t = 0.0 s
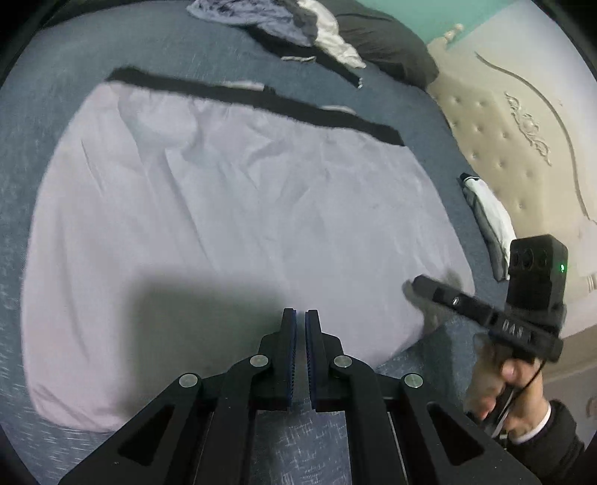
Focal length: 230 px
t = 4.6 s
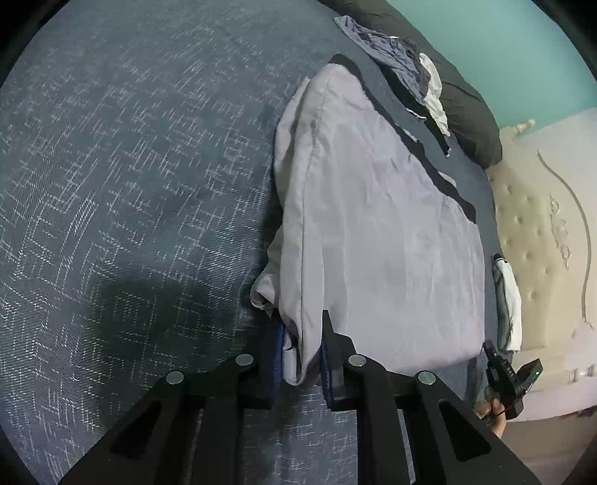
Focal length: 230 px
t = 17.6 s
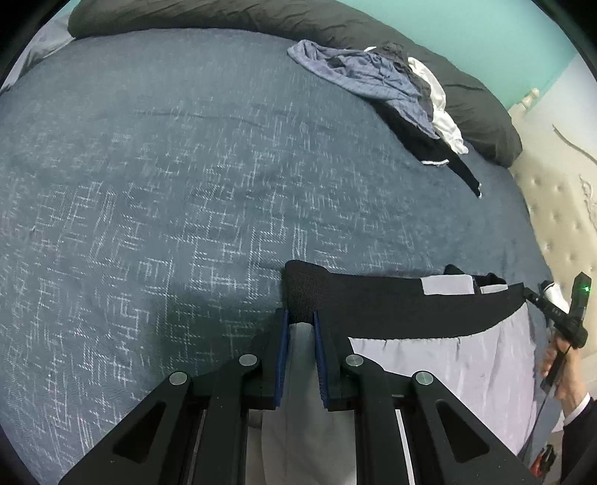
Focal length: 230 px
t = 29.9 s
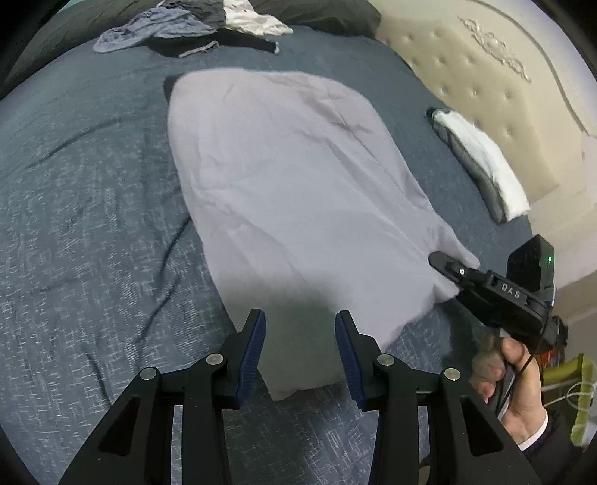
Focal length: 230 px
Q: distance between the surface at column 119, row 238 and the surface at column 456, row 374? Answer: ~25 centimetres.
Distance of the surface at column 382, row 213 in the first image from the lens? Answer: ~25 centimetres.
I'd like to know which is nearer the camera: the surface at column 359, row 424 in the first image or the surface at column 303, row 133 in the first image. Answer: The surface at column 359, row 424 in the first image.
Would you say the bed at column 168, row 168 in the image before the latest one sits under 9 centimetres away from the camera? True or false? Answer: False.
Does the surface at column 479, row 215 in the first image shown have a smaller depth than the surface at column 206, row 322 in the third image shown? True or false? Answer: False.
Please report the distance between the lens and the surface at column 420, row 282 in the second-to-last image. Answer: ~18 centimetres.
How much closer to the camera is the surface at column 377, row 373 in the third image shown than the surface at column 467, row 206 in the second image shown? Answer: 30 centimetres.
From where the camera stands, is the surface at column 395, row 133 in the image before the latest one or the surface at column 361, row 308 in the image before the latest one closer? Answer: The surface at column 361, row 308 in the image before the latest one.
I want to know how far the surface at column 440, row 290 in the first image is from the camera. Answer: ~17 centimetres.
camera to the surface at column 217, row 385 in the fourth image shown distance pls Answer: ~6 centimetres.
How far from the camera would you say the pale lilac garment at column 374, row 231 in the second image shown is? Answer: ~18 centimetres.
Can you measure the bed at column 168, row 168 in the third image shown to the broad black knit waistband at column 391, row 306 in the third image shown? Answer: ~20 centimetres.
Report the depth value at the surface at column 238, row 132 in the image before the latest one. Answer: ~19 centimetres.
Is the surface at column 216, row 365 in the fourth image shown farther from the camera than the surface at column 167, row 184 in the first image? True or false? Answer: False.
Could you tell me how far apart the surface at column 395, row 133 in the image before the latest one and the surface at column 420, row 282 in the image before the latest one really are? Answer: ~31 centimetres.
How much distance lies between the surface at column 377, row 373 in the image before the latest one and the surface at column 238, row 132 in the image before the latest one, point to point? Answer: ~21 centimetres.
